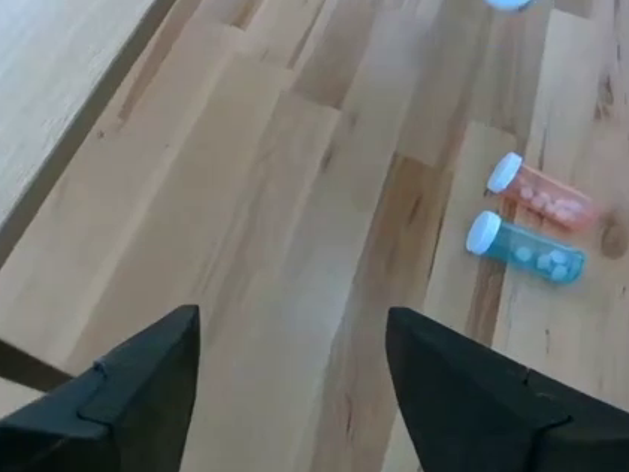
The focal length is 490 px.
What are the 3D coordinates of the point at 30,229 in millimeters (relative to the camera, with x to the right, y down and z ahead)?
(-172, -4, 275)

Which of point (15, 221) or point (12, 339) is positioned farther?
point (12, 339)

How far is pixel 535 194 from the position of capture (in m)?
0.336

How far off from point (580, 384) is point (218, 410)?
8.07 inches

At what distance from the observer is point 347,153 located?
33.3 centimetres

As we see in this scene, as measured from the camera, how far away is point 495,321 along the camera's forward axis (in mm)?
298

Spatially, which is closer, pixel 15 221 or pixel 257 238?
pixel 15 221

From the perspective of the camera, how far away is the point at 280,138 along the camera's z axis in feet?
1.082

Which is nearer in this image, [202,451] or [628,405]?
[202,451]

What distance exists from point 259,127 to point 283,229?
0.256 feet

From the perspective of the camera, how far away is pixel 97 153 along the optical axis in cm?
30.3

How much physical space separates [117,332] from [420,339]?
0.706ft

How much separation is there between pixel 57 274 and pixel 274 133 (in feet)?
0.542

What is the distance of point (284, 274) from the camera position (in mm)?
290

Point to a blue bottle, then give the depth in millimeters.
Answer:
[525, 250], 310 millimeters

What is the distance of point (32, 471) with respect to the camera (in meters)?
0.035

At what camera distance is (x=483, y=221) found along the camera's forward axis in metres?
0.308

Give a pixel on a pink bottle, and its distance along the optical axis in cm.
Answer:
(543, 197), 33.5 cm

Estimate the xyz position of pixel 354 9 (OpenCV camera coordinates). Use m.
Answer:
(0.031, -0.179, 0.392)
